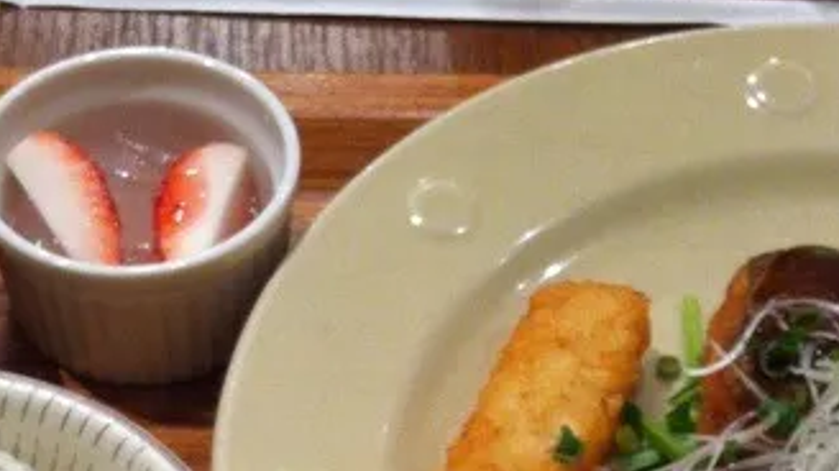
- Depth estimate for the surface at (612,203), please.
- around 23.0 inches
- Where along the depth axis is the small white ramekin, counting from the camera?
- around 21.2 inches
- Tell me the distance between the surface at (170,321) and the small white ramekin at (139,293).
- around 0.5 inches
